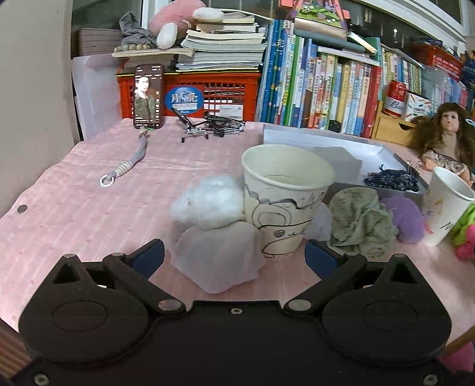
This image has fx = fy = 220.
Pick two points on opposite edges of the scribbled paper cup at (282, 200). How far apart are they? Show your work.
True size ~ 6.0 cm
Edges: (244, 180), (311, 216)
Size in the image = sqrt((311 - 244)**2 + (216 - 180)**2) = 76 px
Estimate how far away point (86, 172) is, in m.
0.307
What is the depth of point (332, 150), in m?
0.308
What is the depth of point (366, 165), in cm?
38.7
